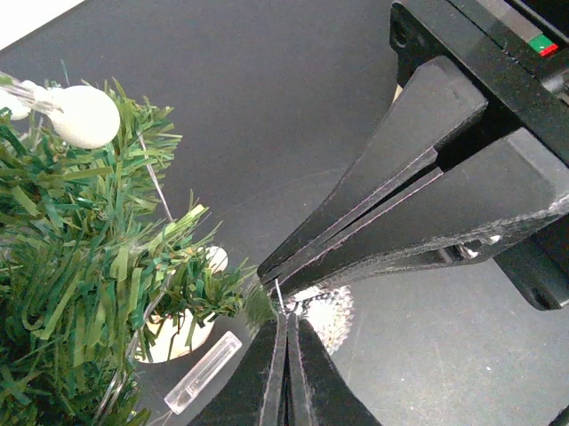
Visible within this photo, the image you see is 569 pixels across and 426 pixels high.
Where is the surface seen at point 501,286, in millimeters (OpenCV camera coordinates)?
(213, 70, 341)

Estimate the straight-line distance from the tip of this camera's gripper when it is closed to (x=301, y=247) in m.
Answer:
0.025

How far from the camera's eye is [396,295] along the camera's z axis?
34.3 cm

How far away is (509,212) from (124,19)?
21.01 inches

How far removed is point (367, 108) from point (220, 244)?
22.7 centimetres

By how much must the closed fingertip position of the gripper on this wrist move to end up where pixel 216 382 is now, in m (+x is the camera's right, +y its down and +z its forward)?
(-0.066, 0.124, 0.230)

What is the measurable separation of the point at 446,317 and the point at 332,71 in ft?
0.988

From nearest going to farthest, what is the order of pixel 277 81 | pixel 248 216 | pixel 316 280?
pixel 316 280 < pixel 248 216 < pixel 277 81

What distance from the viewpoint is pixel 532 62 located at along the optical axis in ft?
0.264

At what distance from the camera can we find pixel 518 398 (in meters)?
0.314

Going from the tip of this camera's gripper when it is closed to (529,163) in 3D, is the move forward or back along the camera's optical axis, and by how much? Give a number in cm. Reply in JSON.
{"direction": "back", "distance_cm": 2.1}

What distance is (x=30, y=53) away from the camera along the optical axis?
452 mm

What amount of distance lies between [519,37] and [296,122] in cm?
32.7

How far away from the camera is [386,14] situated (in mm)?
438

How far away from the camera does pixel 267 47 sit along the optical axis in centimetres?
43.2

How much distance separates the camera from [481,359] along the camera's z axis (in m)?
0.324

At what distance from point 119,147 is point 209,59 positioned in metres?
0.325

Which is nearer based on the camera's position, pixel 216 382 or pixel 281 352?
pixel 281 352

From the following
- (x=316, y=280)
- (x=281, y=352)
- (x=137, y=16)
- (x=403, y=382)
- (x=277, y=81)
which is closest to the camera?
(x=281, y=352)

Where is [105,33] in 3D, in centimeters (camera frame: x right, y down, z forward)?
(-23.7, -24.0, 45.4)

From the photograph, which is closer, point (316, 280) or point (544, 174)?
point (544, 174)

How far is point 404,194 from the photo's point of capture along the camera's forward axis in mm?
91

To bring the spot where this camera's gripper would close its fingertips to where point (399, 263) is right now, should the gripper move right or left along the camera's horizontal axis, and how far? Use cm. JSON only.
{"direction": "right", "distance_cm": 3.9}

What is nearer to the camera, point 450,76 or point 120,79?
point 450,76

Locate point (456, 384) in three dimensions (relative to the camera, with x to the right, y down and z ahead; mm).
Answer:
(158, 156, 319)

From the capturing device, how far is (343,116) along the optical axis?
400 mm

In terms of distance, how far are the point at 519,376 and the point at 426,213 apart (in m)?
0.332
